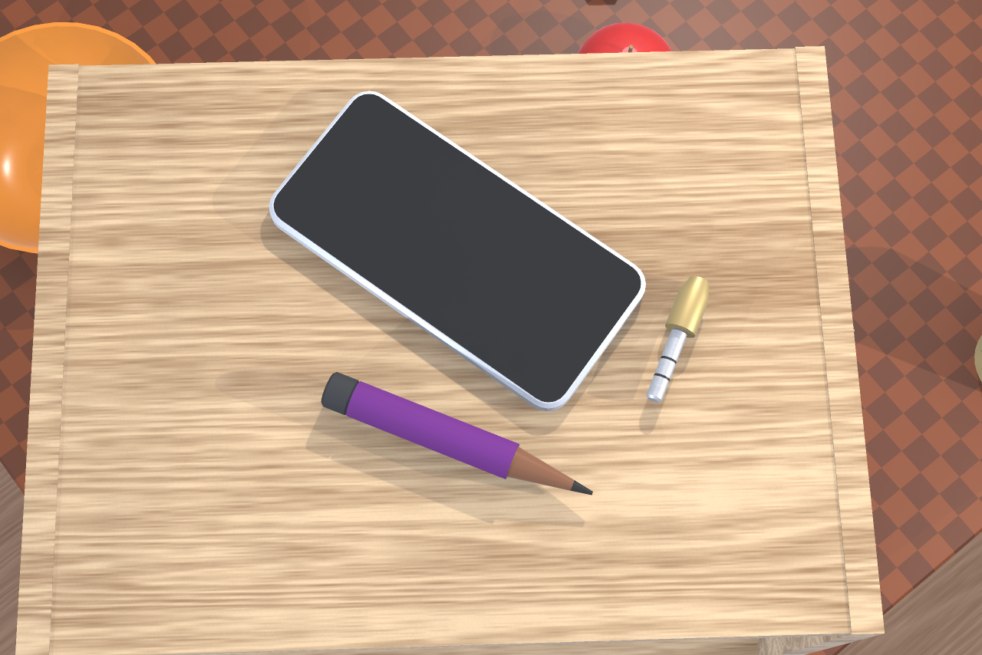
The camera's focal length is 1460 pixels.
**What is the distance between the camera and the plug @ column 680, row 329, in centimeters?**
56.9 centimetres

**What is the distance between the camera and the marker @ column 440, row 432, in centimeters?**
55.1 centimetres

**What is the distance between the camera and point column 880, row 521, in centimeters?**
94.6 centimetres

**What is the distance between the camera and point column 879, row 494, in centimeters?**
95.1 centimetres

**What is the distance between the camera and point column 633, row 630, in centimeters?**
54.6 centimetres

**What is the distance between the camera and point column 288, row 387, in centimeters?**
57.0 centimetres

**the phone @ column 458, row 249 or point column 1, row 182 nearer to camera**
the phone @ column 458, row 249

